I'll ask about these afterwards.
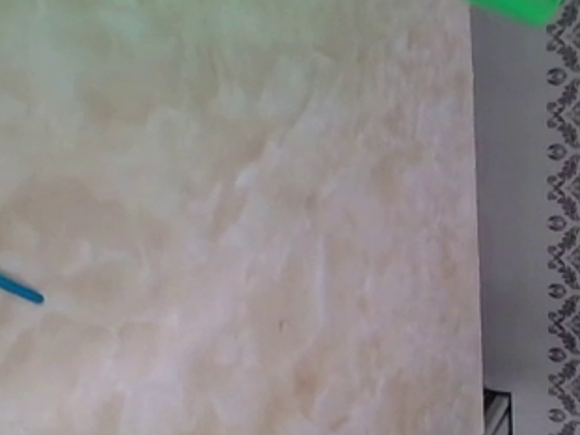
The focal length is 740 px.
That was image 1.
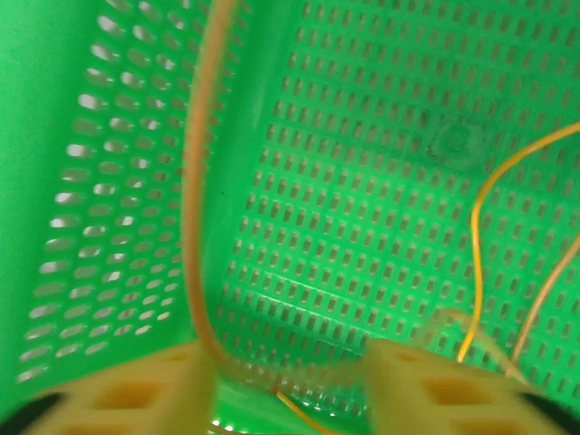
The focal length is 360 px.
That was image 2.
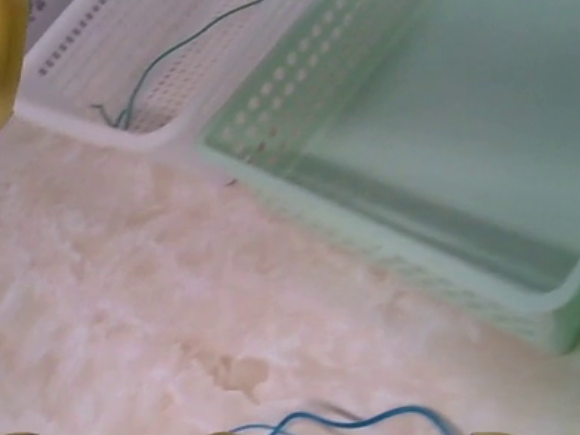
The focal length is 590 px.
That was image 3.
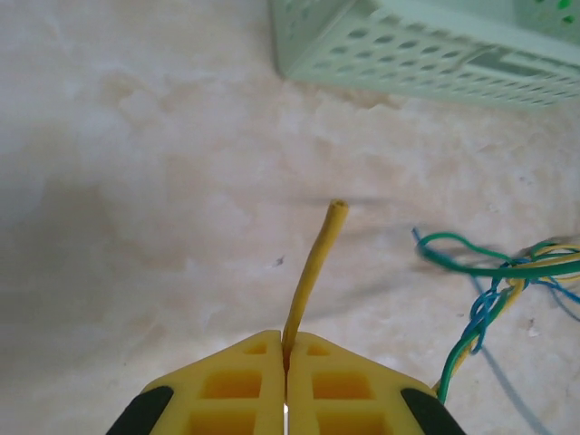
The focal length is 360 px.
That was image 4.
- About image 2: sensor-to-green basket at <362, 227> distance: 16.8 cm
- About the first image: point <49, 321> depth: 20.9 cm
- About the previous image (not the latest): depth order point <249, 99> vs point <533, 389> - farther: point <249, 99>
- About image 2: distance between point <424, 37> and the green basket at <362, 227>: 9.0 cm
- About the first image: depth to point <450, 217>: 50.6 cm
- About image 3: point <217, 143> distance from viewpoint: 40.3 cm
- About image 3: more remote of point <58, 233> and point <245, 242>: point <58, 233>
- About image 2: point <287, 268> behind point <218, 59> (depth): 3.3 cm
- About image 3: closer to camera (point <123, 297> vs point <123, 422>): point <123, 422>
